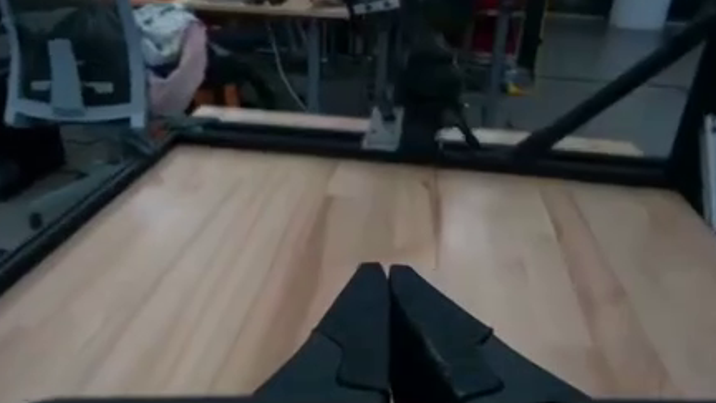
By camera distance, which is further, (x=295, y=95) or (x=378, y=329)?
(x=295, y=95)

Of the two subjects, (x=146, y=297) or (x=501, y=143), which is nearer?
(x=146, y=297)

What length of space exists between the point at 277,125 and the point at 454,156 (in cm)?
29.0

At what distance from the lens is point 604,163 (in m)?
0.787

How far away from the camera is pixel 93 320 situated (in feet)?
1.502

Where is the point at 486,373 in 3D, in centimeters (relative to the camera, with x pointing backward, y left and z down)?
(-6.4, -1.5, 2.1)

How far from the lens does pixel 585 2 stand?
4.985 m

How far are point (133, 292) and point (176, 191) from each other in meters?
0.215

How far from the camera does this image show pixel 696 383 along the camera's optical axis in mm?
423

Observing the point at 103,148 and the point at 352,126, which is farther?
the point at 103,148

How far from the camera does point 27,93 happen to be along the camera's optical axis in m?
1.895

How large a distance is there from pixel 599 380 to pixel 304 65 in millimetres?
3180

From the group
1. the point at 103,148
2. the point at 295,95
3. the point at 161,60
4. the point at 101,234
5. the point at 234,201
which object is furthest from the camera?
the point at 295,95

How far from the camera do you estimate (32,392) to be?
0.387 metres

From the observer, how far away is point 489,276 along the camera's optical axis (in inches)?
21.46

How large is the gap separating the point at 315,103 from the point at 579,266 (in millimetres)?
2669

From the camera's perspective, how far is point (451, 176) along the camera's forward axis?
757mm

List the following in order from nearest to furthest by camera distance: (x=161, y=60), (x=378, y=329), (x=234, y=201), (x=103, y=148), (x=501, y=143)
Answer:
(x=378, y=329) < (x=234, y=201) < (x=501, y=143) < (x=161, y=60) < (x=103, y=148)

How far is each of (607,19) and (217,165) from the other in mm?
5198

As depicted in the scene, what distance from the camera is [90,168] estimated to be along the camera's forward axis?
101.69 inches

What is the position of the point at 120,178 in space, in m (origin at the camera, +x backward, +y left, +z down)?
(-0.684, 0.306, -0.030)

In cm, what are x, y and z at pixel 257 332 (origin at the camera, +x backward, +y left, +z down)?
(-45.4, 8.5, 11.1)

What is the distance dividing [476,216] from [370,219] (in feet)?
0.431
